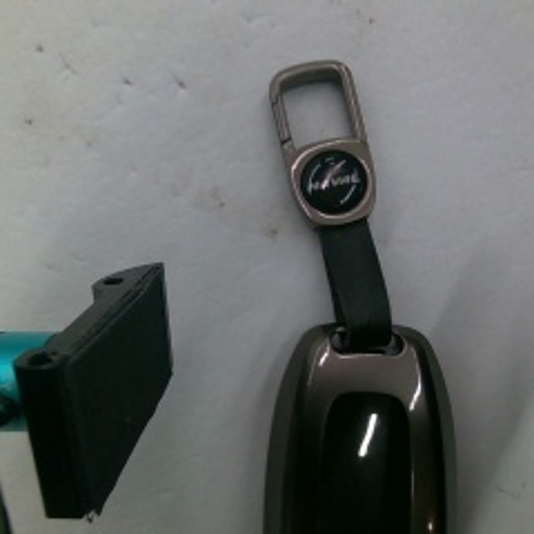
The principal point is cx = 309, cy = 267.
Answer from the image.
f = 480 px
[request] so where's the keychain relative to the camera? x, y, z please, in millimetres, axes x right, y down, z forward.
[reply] (9, 35, 87)
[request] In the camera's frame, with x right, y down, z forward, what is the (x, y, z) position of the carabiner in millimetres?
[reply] (5, -24, 117)
